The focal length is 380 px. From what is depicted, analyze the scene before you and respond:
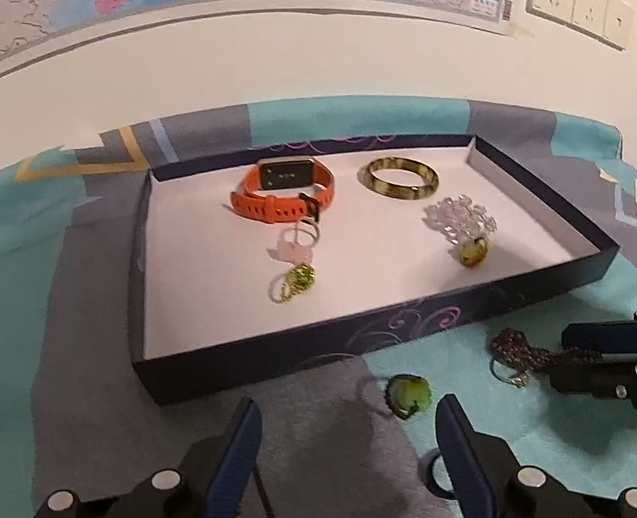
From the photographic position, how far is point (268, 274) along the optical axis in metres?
0.219

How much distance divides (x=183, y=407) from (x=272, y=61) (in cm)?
31.7

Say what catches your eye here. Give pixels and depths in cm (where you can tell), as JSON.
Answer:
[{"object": "orange watch", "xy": [285, 189]}, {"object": "dark bead necklace", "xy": [521, 351]}, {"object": "dark blue tray", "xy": [362, 334], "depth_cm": 16.4}, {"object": "green-stone ring", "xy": [406, 394]}, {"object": "clear bead bracelet", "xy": [460, 214]}, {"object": "brown bangle", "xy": [400, 177]}]

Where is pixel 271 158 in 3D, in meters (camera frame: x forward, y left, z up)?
(0.285, 0.037, 0.077)

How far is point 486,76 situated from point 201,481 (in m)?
0.498

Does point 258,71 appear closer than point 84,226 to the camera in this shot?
No

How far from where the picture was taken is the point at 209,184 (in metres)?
0.289

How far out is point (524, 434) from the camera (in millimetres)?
140

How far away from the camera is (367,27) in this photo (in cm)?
34.1

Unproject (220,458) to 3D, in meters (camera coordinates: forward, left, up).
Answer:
(0.082, 0.025, -0.048)

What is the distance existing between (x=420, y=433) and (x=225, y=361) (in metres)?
0.087

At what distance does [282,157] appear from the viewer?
11.82 inches

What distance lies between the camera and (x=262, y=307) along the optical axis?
7.80 inches

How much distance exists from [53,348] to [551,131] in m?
0.612

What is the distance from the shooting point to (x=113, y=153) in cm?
31.4

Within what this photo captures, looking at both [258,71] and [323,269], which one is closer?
[323,269]

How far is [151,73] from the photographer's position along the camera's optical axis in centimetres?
30.4

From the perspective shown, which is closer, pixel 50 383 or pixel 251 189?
pixel 50 383
